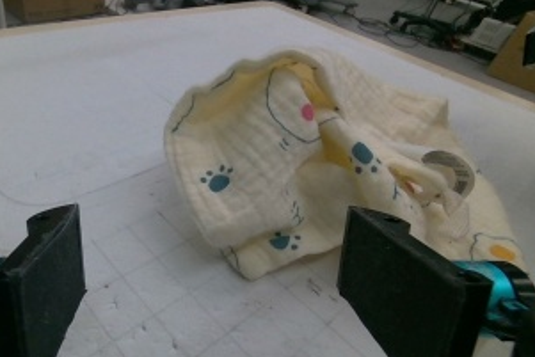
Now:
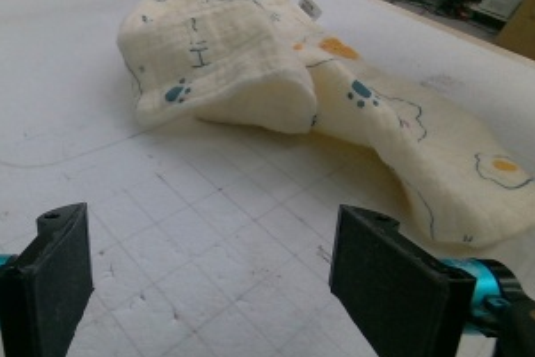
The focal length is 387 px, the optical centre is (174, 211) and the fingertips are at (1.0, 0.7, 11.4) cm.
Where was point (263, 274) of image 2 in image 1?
[256, 306]
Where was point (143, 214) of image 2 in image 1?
[144, 249]
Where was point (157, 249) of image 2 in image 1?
[157, 283]
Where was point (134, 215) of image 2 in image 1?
[136, 250]
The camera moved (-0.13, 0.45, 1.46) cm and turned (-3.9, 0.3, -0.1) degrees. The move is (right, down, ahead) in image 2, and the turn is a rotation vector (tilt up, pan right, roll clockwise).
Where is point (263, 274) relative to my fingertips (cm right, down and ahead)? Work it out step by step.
Same point in image 1: (256, 306)
Lens distortion: small
With the camera's turn undone = (256, 306) rotated by (3.9, -0.3, 0.1) degrees = (253, 279)
Parallax in x = 253 - 263 = -10 px
Pixels from centre = 253 - 174 = 79 px
Depth = (focal length · move right - pixels from centre · move ahead) / parallax = (387 · (-0.13) - 79 · 1.46) / (-10) = (-50.31 - 115.34) / (-10) = -165.65 / (-10) = 16.6 cm
Right of the camera = (x - centre x) · depth / focal length = (263 - 174) · 16.6 / 387 = 3.8 cm
Down from the camera = (y - centre y) · depth / focal length = (274 - 211) · 16.6 / 387 = 2.7 cm
Offset = (right, down, depth) - fingertips = (3.8, 2.7, 16.6) - (1.0, 0.7, 11.4) = (2.8, 2.0, 5.2) cm
Between the fingers? no
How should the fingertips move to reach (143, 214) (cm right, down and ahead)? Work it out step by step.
Same point in image 1: (144, 249)
Lens distortion: small
With the camera's turn undone = (144, 249) rotated by (3.9, -0.3, 0.1) degrees = (142, 222)
Parallax in y = 222 - 214 = 8 px, too small to triangulate
Estimated depth ≈ 17.4 cm
Right of the camera = (x - centre x) · depth / focal length = (143 - 174) · 17.4 / 387 = -1.4 cm
Down from the camera = (y - centre y) · depth / focal length = (214 - 211) · 17.4 / 387 = 0.1 cm
Offset = (right, down, depth) - fingertips = (-1.4, 0.1, 17.4) - (1.0, 0.7, 11.4) = (-2.4, -0.6, 6.0) cm
Between the fingers? no
